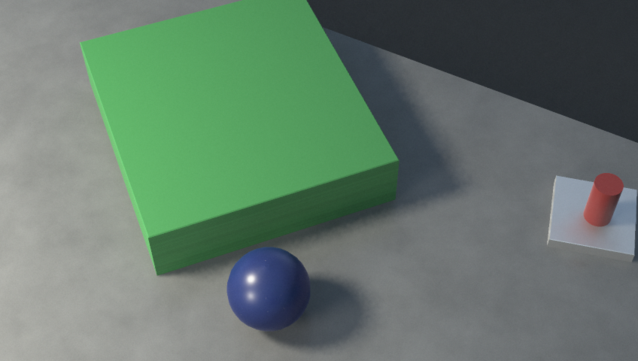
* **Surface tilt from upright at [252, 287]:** 54 degrees
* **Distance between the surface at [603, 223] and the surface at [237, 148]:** 32.0 cm
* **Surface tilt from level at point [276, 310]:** 63 degrees
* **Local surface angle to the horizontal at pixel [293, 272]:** 37 degrees
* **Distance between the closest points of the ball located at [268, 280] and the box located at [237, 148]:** 3.3 cm
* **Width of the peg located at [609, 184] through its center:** 2.4 cm
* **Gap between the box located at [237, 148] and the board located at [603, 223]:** 13.6 cm
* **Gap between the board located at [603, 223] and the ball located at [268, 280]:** 21.3 cm
